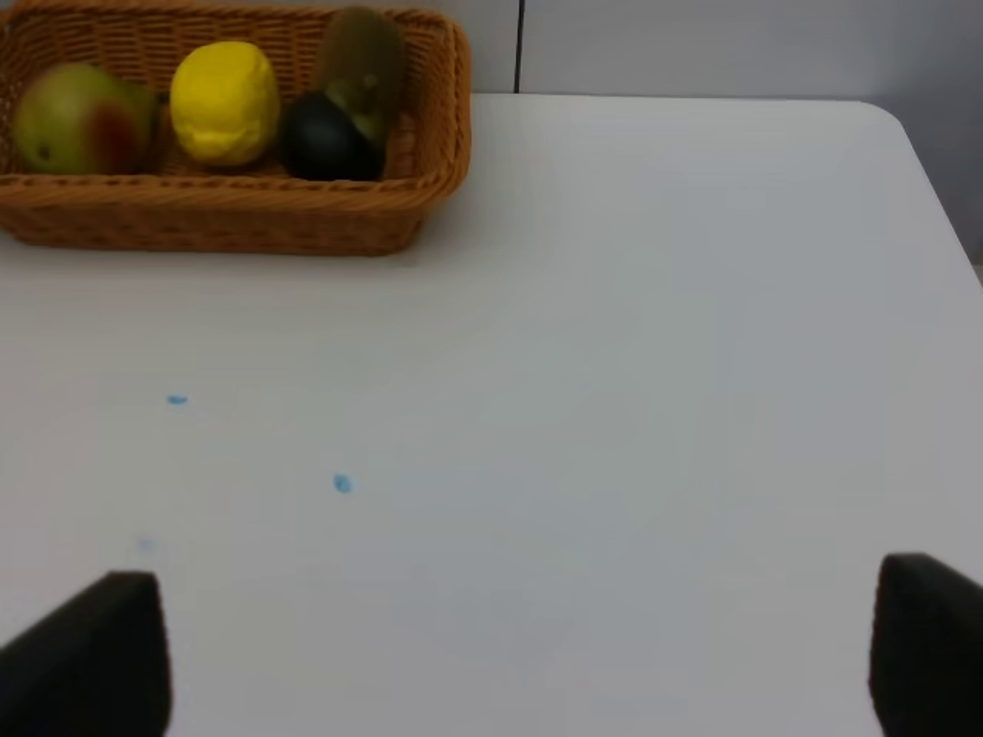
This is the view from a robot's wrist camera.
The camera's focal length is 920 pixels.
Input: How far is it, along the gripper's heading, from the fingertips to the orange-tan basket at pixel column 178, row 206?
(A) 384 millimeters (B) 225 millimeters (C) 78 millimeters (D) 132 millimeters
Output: A
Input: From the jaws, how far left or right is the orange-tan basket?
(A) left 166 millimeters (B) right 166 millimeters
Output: A
